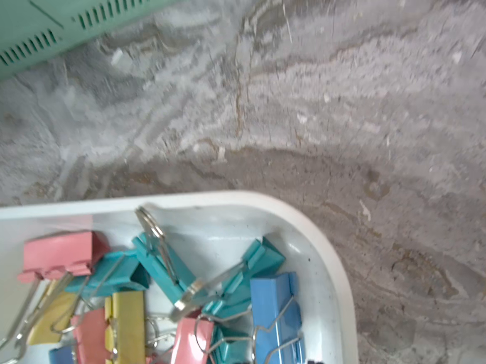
the blue clip seen at (278, 347) range from camera: 15 cm
